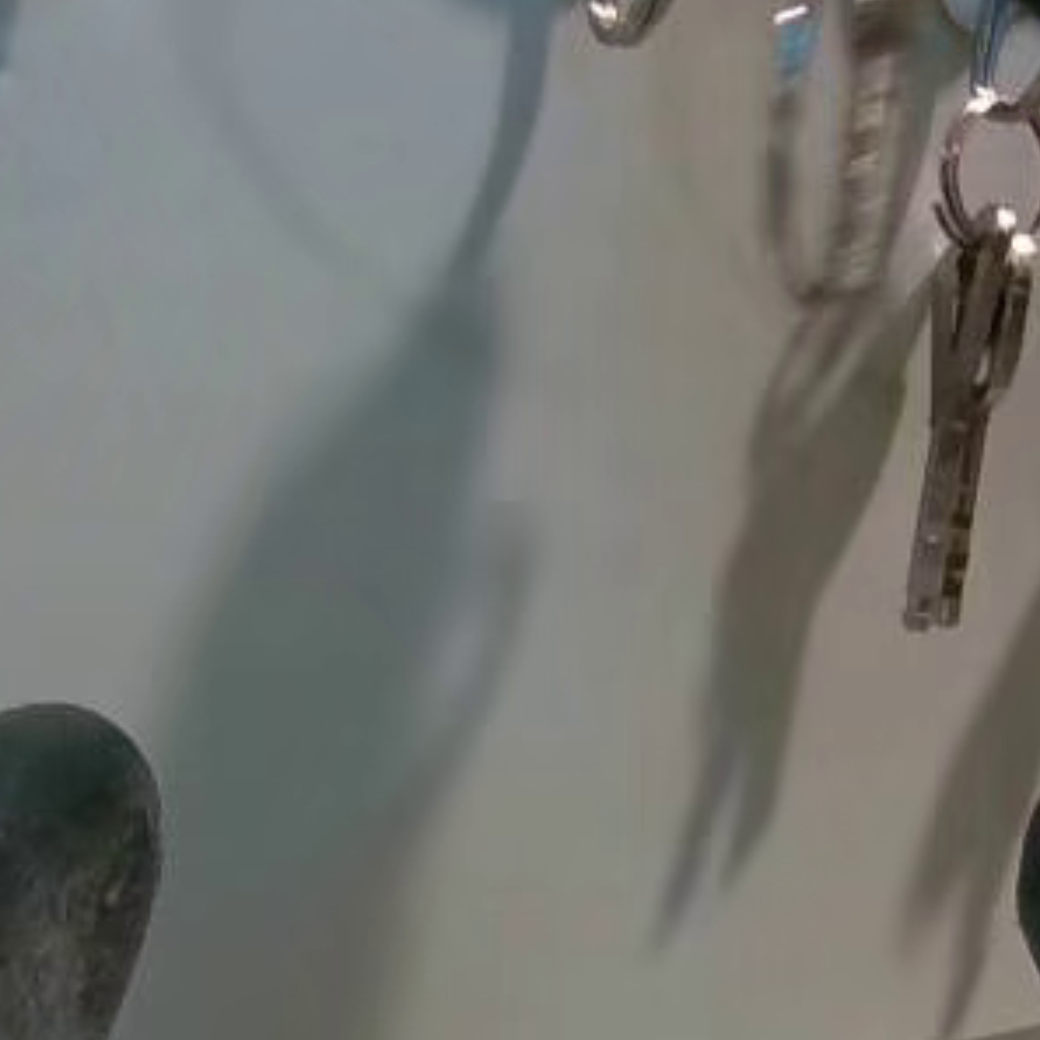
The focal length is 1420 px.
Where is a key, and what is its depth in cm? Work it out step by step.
Location: (982, 285)
Edges: (937, 625), (992, 212)
Size in pixels = √((992 − 937)² + (625 − 212)²) = 417 px
Actual size ≈ 6.1 cm
Distance from the camera = focal length × actual size ÷ size in pixels = 1420 × 6.1 ÷ 417 = 20.8 cm
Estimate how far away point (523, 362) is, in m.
0.192
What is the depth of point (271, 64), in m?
0.165
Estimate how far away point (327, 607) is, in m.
0.192
